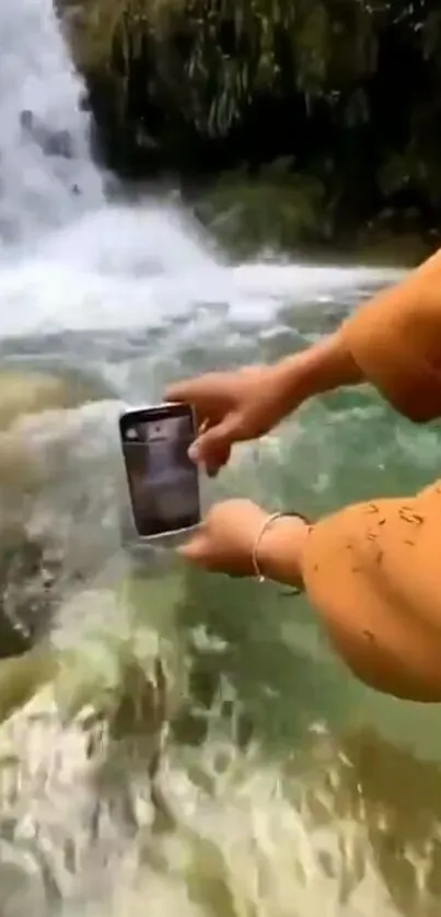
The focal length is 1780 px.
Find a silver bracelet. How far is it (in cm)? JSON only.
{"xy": [260, 536], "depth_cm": 162.6}
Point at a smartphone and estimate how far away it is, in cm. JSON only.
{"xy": [161, 468], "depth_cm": 202.6}
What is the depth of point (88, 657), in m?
2.00
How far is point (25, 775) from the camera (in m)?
1.82
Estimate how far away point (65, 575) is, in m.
2.22
